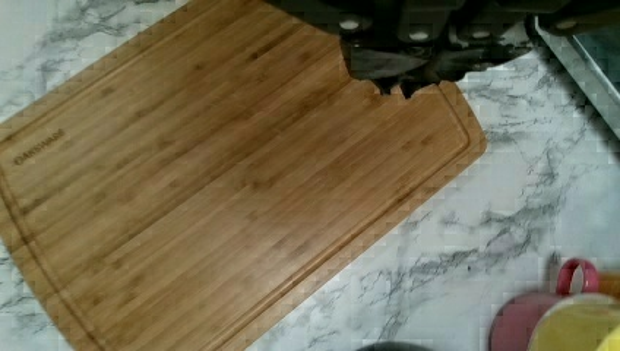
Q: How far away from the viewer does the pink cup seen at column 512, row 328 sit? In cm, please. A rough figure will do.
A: 39
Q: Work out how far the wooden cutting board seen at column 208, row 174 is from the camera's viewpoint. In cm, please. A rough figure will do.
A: 41
